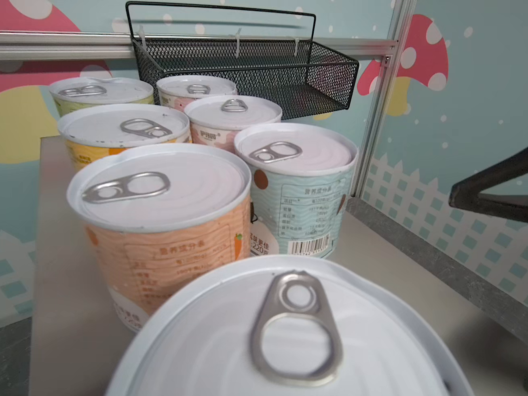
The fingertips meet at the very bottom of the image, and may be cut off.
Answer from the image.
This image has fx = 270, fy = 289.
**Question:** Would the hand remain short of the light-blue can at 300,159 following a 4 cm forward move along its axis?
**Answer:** Yes.

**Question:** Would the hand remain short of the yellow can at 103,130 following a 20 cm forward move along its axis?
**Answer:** No.

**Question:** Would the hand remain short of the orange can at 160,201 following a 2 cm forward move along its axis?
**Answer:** Yes.

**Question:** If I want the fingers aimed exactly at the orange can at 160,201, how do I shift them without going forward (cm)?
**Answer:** 4.9 cm left, then 4.9 cm up.

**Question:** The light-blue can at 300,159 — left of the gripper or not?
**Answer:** No.

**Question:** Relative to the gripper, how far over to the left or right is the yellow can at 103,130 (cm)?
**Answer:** 10.5 cm left.

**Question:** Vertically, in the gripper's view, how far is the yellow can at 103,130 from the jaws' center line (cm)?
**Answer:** 6.7 cm up.

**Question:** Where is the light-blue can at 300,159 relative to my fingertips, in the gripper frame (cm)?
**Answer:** 1.2 cm right, then 5.4 cm up, then 9.6 cm forward.

